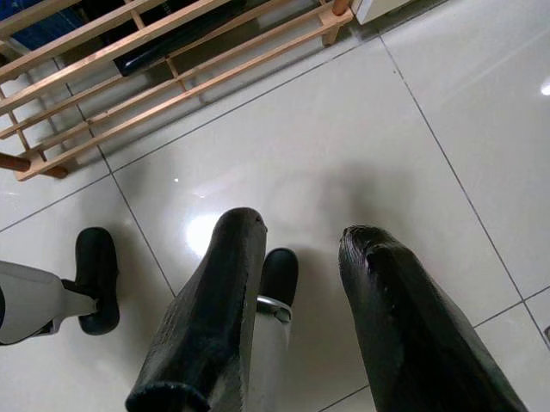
Query: Quick one: depth of the surface at (330, 121)? Use m.
Result: about 0.684 m
Query: How far from the camera would you say the surface at (223, 175) is? Use m.
Result: about 0.685 m
Query: Let me know the depth of the surface at (54, 206). Use m.
Result: about 0.692 m
Query: Estimate the distance from the camera to the surface at (437, 190). Use m.
Result: about 0.679 m
